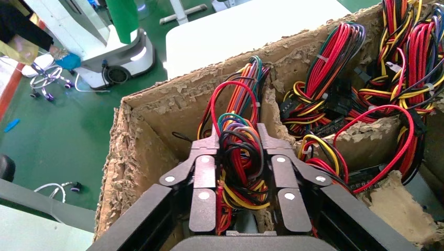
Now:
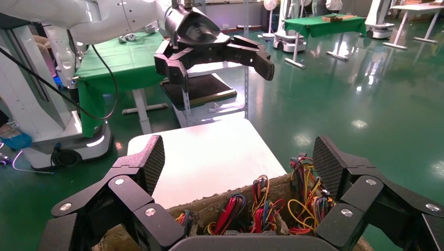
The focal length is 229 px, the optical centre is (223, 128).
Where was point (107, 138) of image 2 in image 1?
[150, 51]
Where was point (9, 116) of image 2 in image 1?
[51, 35]
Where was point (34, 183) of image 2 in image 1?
[96, 101]
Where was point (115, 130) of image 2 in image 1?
[157, 42]
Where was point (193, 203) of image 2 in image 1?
[266, 48]
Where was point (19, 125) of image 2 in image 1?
[64, 45]
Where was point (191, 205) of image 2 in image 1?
[263, 52]
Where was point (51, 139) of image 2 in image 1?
[96, 57]
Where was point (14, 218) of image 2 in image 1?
[89, 132]
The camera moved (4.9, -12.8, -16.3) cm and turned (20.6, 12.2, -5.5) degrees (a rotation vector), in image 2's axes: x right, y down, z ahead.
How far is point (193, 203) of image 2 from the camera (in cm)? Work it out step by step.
In image 1: (266, 48)
Lens distortion: small
Without the rotation = (266, 48) rotated by (-20.6, -12.2, 5.5) degrees = (218, 136)
Shift in y = 136 - 203 = -67 px
Pixels from centre = 136 - 128 = 8 px
Depth = (focal length * move down - pixels from centre * move ahead) / shift = (229 * (-12.8) - 8 * (-16.3)) / (-67) = (-2931.2 - (-130.4)) / (-67) = -2800.8 / (-67) = 41.8 cm
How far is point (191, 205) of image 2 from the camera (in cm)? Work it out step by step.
In image 1: (263, 52)
Lens distortion: small
Without the rotation = (263, 52) rotated by (-20.6, -12.2, 5.5) degrees = (215, 139)
Shift in y = 139 - 205 = -66 px
Pixels from centre = 139 - 128 = 11 px
Depth = (focal length * move down - pixels from centre * move ahead) / shift = (229 * (-12.8) - 11 * (-16.3)) / (-66) = (-2931.2 - (-179.3)) / (-66) = -2751.9 / (-66) = 41.7 cm
